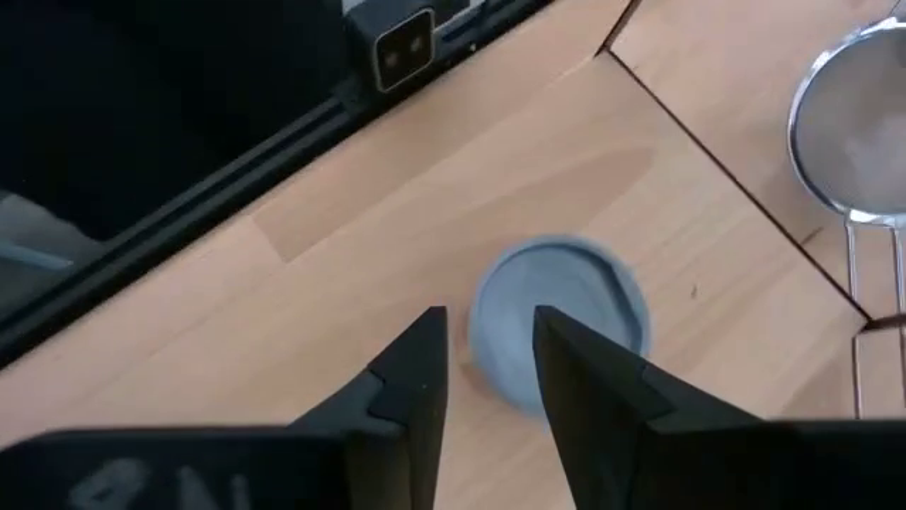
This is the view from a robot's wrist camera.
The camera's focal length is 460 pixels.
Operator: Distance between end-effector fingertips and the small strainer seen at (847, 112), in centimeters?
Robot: Something like 29.8cm.
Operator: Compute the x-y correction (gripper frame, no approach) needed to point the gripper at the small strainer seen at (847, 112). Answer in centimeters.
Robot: You'd move 22.6cm right and 4.0cm up.
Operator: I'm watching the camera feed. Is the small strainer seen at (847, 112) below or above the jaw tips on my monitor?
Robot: The small strainer seen at (847, 112) appears above the jaw tips in the 2D image.
